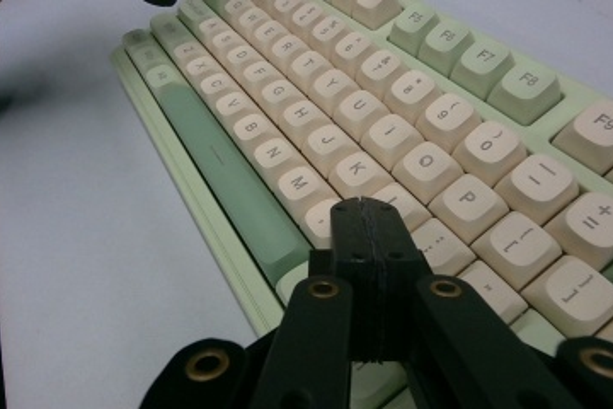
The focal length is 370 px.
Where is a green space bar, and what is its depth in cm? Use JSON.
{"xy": [274, 241], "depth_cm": 12.3}
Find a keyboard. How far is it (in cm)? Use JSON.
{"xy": [314, 103], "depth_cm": 16.1}
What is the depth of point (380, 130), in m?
0.136
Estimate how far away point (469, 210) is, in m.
0.113
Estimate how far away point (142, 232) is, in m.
0.170
